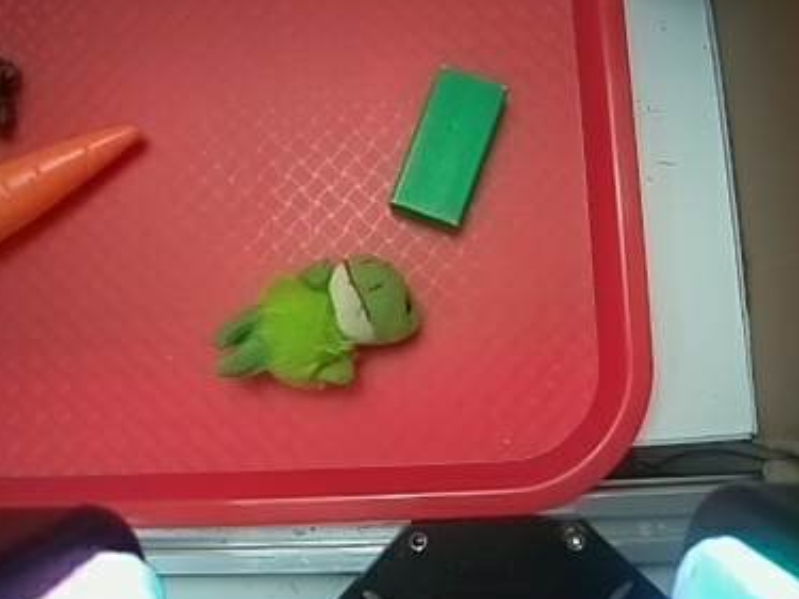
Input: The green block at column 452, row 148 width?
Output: Just about 30 millimeters.
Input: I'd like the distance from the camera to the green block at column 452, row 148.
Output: 286 millimeters.
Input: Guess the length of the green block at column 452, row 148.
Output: 63 millimeters, roughly.
